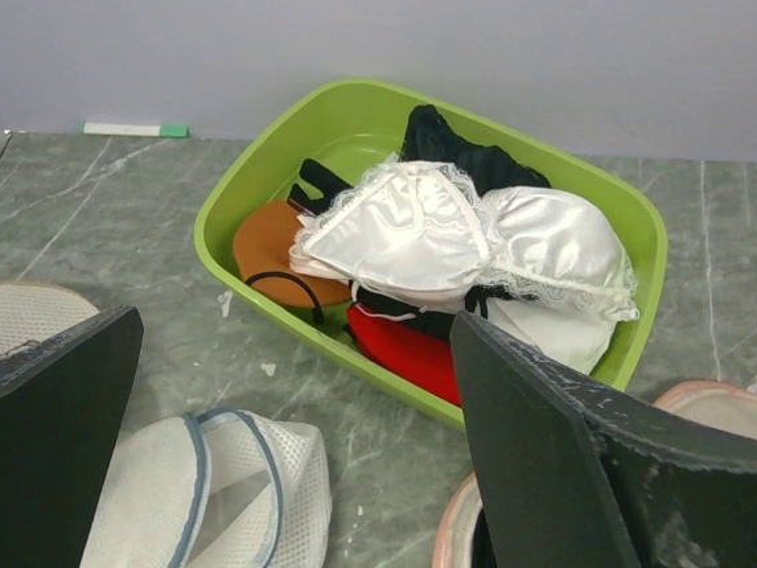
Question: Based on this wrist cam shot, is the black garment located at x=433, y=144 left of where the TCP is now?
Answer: No

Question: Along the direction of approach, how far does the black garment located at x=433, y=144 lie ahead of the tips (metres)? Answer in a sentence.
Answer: The black garment located at x=433, y=144 lies ahead of the gripper tips, along the gripper axis, by 0.321 m.

